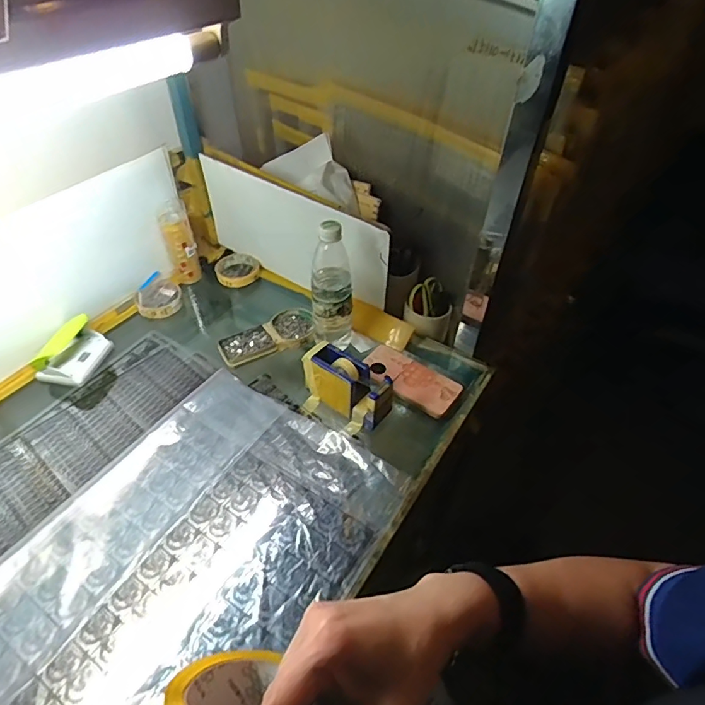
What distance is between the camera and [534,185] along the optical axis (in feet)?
2.227

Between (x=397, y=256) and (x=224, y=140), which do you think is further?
(x=224, y=140)

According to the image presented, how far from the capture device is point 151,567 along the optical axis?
56.5 centimetres

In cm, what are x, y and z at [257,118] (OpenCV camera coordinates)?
(-20.0, -49.3, 101.1)

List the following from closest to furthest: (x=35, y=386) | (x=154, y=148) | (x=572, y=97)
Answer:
1. (x=572, y=97)
2. (x=35, y=386)
3. (x=154, y=148)

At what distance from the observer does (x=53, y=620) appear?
0.524m

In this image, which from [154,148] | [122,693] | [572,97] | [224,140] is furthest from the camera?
[224,140]

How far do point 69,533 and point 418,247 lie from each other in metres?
0.718

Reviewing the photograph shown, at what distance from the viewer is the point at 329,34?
30.14 inches

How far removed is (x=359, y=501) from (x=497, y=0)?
0.635m

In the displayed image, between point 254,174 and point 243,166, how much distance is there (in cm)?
4.3

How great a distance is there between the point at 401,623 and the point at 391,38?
71.0 centimetres

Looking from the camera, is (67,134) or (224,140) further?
(224,140)

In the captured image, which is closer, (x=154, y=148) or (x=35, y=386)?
(x=35, y=386)

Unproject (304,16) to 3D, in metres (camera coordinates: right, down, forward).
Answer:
(-0.079, -0.548, 0.783)

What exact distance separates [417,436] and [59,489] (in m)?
0.668

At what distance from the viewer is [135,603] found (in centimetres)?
53.8

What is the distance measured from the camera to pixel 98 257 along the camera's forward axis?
907 mm

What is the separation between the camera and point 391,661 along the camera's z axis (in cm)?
25.4

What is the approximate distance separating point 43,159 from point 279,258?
0.428 metres

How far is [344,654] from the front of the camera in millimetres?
248

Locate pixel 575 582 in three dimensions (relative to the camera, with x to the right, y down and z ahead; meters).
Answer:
(0.155, 0.159, 0.333)

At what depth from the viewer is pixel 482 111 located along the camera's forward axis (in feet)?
2.308
